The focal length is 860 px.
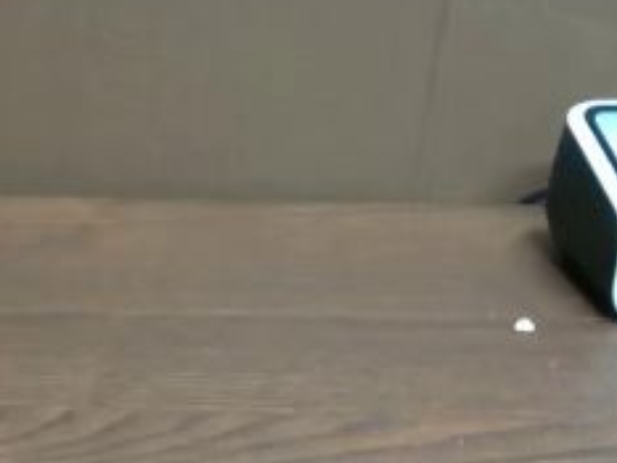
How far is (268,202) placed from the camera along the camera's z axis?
628 mm

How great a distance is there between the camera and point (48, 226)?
0.564m

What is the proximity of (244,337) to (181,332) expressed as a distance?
34 millimetres

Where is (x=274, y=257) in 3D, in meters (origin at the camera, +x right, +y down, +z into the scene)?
(-0.023, 0.017, 0.551)

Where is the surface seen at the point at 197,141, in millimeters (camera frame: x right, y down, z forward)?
(-81, -64, 621)

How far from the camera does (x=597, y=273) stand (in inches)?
20.69

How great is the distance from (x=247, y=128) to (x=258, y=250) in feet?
0.345

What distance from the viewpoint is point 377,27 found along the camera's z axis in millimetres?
604

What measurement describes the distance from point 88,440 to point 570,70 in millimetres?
425

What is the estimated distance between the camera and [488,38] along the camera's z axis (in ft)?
2.024

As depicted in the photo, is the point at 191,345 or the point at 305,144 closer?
the point at 191,345

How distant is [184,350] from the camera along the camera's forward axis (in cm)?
44.5

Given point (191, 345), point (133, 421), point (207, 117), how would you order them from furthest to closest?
point (207, 117)
point (191, 345)
point (133, 421)

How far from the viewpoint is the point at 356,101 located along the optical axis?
62.4 centimetres

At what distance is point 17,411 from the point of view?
15.01 inches

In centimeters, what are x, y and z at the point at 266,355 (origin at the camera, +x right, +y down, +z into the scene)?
(-2.3, 6.4, 44.7)

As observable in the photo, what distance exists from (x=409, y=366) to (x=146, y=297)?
0.151 meters

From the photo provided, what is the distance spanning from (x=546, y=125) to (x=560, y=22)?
0.070 m

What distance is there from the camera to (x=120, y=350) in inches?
17.25

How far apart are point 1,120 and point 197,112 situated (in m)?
0.140

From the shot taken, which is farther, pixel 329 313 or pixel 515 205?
pixel 515 205

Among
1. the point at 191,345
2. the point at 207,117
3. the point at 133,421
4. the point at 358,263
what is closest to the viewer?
the point at 133,421
